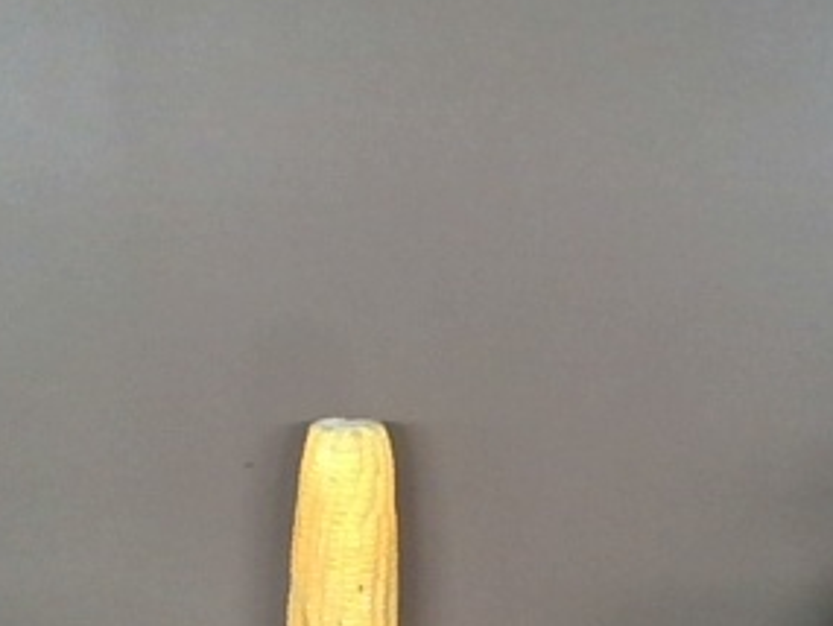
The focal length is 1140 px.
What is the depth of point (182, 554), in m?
0.551
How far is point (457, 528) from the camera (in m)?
0.546
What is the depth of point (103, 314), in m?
0.534
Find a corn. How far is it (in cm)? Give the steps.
Position in the image: (346, 557)
Edges: (290, 587), (396, 587)
Size in the image = 396 - 290 = 106 px
Physical size: about 4.8 cm
Depth = focal length * physical size / size in the image = 1140 * 4.8 / 106 = 51.6 cm
